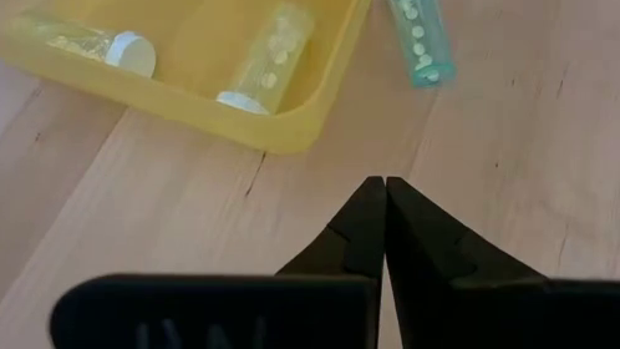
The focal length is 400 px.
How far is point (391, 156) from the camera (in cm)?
19.8
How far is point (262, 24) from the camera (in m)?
0.224
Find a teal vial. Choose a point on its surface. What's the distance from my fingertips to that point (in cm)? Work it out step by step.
Where the fingertips would meet: at (384, 198), depth ≈ 11.0 cm
Teal vial: at (415, 20), depth ≈ 21.3 cm
Forward = object depth - fingertip depth = 21.3 - 11.0 = 10.3 cm
Right of the fingertips ≈ 2.6 cm
Down from the fingertips ≈ -7.6 cm
Total distance = √(forward² + right² + down²) = √(10.3² + 2.6² + (-7.6)²) = 13.1 cm
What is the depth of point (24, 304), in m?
0.170
